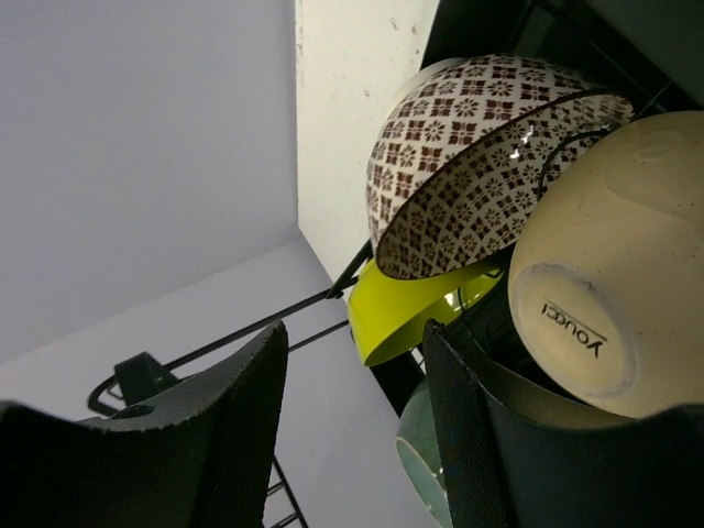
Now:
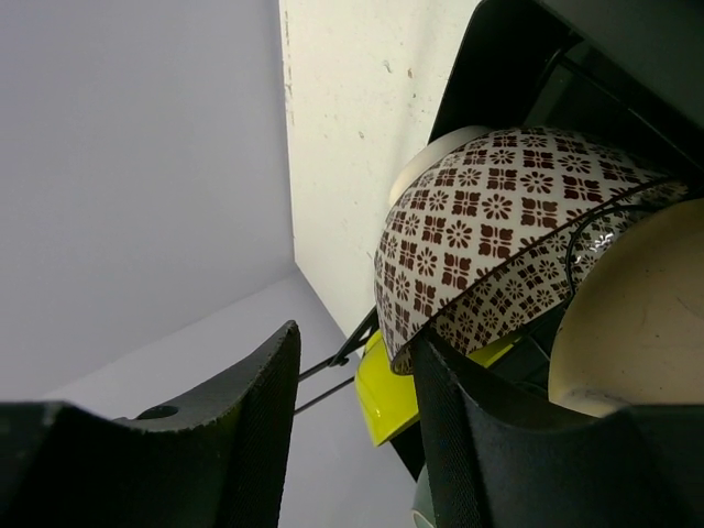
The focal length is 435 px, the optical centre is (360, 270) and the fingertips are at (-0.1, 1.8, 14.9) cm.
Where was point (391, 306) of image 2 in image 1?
[377, 199]
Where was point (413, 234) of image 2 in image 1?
[398, 137]
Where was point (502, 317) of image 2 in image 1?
[480, 242]
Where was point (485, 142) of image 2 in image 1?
[464, 63]
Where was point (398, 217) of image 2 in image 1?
[388, 126]
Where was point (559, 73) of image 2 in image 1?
[539, 16]
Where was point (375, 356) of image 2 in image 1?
[366, 280]
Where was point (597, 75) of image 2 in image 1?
[571, 16]
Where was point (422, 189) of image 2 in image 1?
[409, 102]
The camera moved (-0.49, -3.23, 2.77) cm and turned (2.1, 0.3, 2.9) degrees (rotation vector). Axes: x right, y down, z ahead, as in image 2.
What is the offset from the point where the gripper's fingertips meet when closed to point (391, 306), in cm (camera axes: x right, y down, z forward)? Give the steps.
Same point in image 1: (377, 199)
Lens distortion: small
Corrected for the turn = (377, 199) rotated by (-2.1, -0.3, -2.9) degrees = (371, 215)
Shift in y = 215 - 306 = -91 px
Pixels from centre = 215 - 270 = -55 px
Depth = (focal length * move down - pixels from centre * move ahead) / shift = (435 * (-3.23) - (-55) * 2.77) / (-91) = (-1405.05 - (-152.35)) / (-91) = -1252.7 / (-91) = 13.8 cm
Right of the camera = (x - centre x) * depth / focal length = (391 - 360) * 13.8 / 435 = 1.0 cm
Down from the camera = (y - centre y) * depth / focal length = (306 - 270) * 13.8 / 435 = 1.1 cm
From the fingertips = (right, down, depth) - fingertips = (1.0, 1.1, 13.8) - (-0.1, 1.8, 14.9) = (1.1, -0.7, -1.1) cm
Would closing now pinch that exact spot? maybe
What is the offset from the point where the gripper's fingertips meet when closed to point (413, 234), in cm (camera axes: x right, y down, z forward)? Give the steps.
Same point in image 1: (398, 137)
Lens distortion: small
Corrected for the turn = (398, 137) rotated by (-2.1, -0.3, -2.9) degrees = (389, 153)
Shift in y = 153 - 234 = -81 px
Pixels from centre = 153 - 270 = -117 px
Depth = (focal length * move down - pixels from centre * move ahead) / shift = (435 * (-3.23) - (-117) * 2.77) / (-81) = (-1405.05 - (-324.09)) / (-81) = -1080.96 / (-81) = 13.3 cm
Right of the camera = (x - centre x) * depth / focal length = (413 - 360) * 13.3 / 435 = 1.6 cm
Down from the camera = (y - centre y) * depth / focal length = (234 - 270) * 13.3 / 435 = -1.1 cm
From the fingertips = (right, down, depth) - fingertips = (1.6, -1.1, 13.3) - (-0.1, 1.8, 14.9) = (1.7, -2.9, -1.6) cm
Would closing now pinch that exact spot? no
